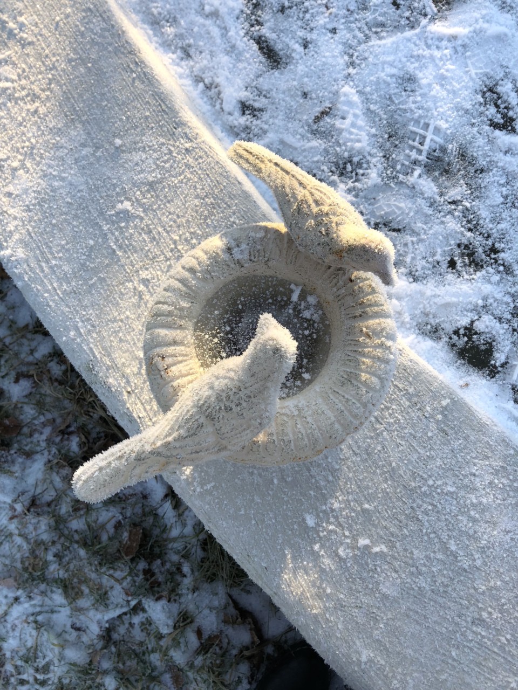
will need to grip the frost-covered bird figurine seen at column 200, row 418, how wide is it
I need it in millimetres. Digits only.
61

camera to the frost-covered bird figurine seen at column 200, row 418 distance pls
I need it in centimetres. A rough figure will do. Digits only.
65

